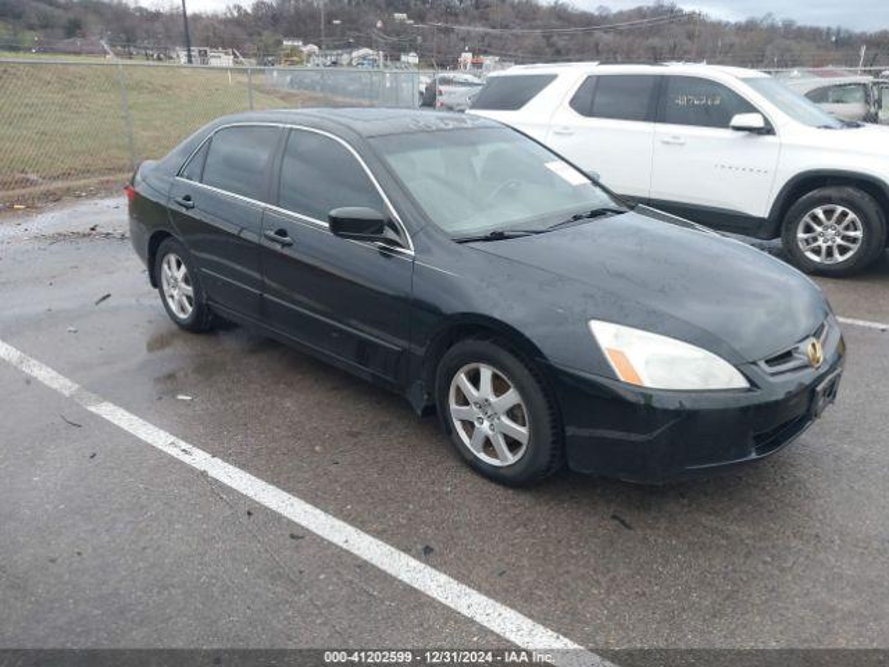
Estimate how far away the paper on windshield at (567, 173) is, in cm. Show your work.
Endpoints: (550, 161), (583, 184)
Physical size ≈ 25.3 cm
Size in pixels = √((583 - 550)² + (184 - 161)²) = 40 px
Focal length ≈ 730 px
Depth = focal length · physical size / size in pixels = 730 · 25.3 / 40 = 461.7 cm
